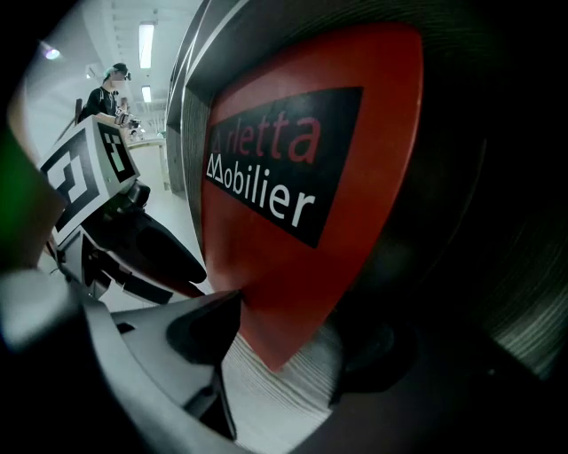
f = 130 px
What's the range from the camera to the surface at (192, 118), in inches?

3.9 in

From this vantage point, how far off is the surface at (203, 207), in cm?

14.5 cm

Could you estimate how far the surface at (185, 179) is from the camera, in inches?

4.9 in

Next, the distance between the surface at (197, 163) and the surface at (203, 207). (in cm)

5.2 cm

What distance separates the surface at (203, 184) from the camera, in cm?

13.5 cm

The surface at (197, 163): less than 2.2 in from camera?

No

